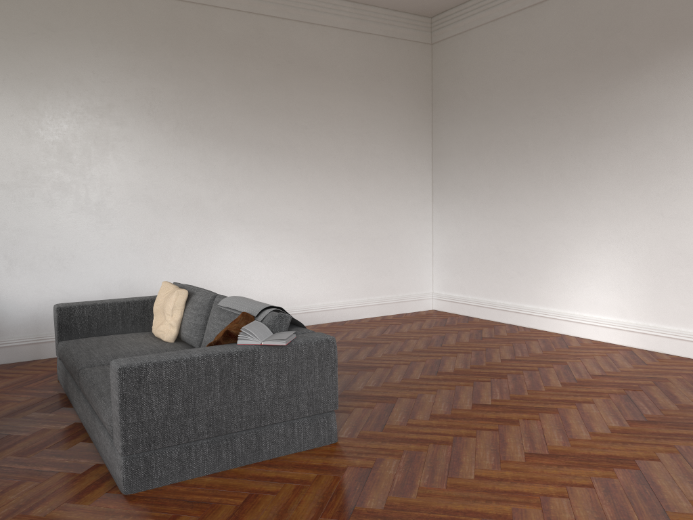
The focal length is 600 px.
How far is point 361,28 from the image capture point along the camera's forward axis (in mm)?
7549

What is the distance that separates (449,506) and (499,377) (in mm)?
2305

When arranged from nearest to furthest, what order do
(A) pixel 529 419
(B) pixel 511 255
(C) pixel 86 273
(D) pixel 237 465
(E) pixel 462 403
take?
1. (D) pixel 237 465
2. (A) pixel 529 419
3. (E) pixel 462 403
4. (C) pixel 86 273
5. (B) pixel 511 255

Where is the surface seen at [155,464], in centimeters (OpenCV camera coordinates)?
(-96, 96, 302)

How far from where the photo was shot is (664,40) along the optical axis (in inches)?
216

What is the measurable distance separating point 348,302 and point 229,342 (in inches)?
176

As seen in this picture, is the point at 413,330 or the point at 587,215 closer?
the point at 587,215

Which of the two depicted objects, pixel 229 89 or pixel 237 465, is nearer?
pixel 237 465

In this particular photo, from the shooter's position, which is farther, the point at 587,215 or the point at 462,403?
the point at 587,215

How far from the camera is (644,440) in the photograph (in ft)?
11.6

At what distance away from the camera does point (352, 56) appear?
754cm

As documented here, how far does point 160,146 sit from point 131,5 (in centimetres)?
142

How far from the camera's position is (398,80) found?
7.95m

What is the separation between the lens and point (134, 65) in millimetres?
6176

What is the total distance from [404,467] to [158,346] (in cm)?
226

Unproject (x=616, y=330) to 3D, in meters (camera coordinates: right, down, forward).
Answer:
(2.74, 0.58, 6.08)

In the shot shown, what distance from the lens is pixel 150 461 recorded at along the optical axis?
3003 mm

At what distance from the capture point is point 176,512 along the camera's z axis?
277 cm

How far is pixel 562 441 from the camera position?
140 inches

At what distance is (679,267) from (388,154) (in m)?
3.80

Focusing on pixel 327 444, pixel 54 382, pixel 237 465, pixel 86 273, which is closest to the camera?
pixel 237 465

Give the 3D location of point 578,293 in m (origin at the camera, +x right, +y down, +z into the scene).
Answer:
(2.50, 0.22, 6.46)

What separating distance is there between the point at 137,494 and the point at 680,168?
204 inches
